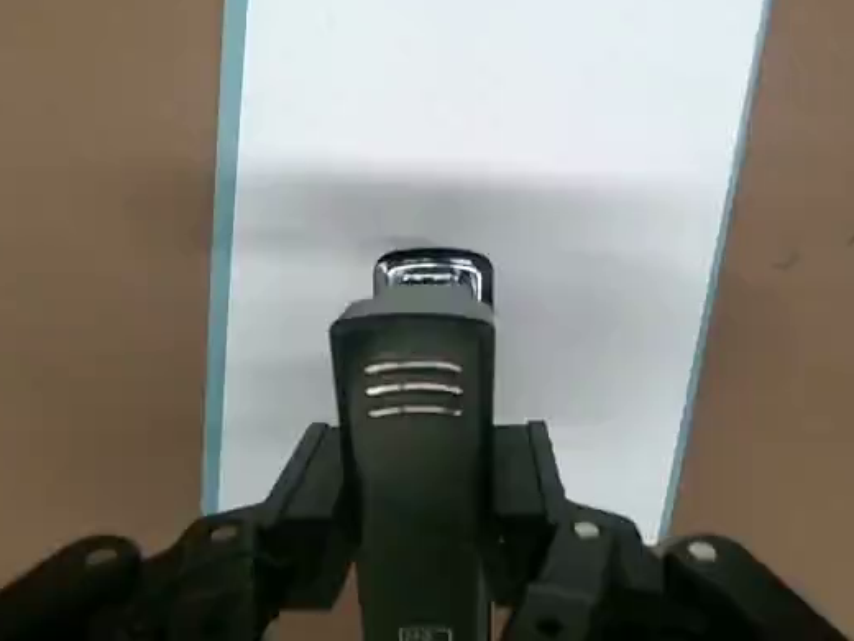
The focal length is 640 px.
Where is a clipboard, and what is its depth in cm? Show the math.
Location: (498, 74)
Opposite edges: (218, 170), (731, 199)
Apparent span = sqrt((731 - 218)**2 + (199 - 170)**2) = 514 px
Real span ~ 22.1 cm
Depth = focal length * real span / apparent span = 640 * 22.1 / 514 = 27.5 cm
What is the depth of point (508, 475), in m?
0.121
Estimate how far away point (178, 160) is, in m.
0.260
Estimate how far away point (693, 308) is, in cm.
29.0
